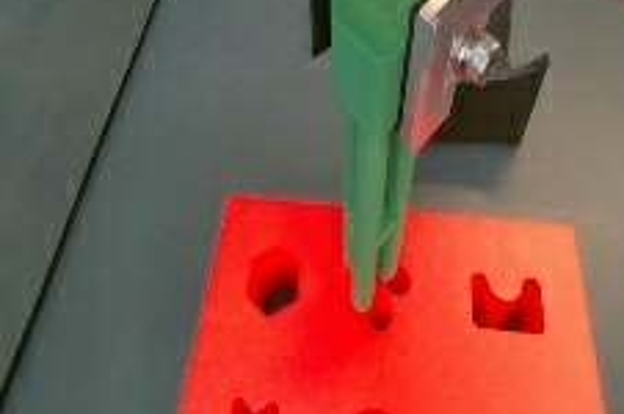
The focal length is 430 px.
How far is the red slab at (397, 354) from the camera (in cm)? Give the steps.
Physical span ≈ 22.7 cm
Opposite edges: (194, 354), (592, 354)
Span in pixels = 592 - 194 = 398 px
Depth = focal length * physical span / span in pixels = 430 * 22.7 / 398 = 24.5 cm
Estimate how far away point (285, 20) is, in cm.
44.8
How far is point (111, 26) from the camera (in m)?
0.418
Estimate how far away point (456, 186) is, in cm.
35.2
